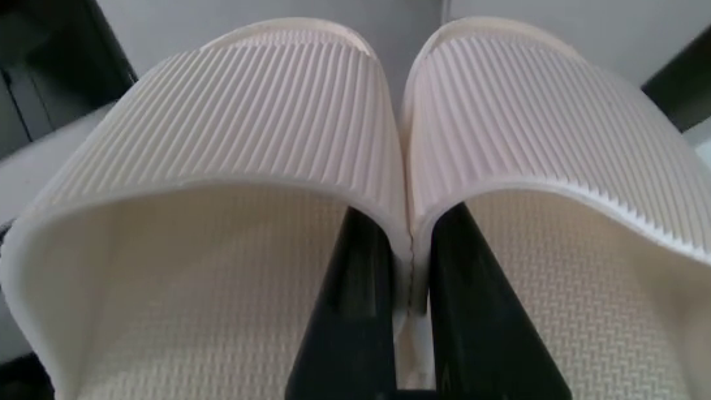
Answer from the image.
Tell me the distance from the viewpoint to point (11,149). (Unit: cm)
The depth is 38.1 centimetres.

How far is point (76,61) from where the picture was taken? (Unit: cm)
39.3 centimetres or so.

Quick one: depth of point (50,13)? (Unit: cm)
Its depth is about 39.5 centimetres.

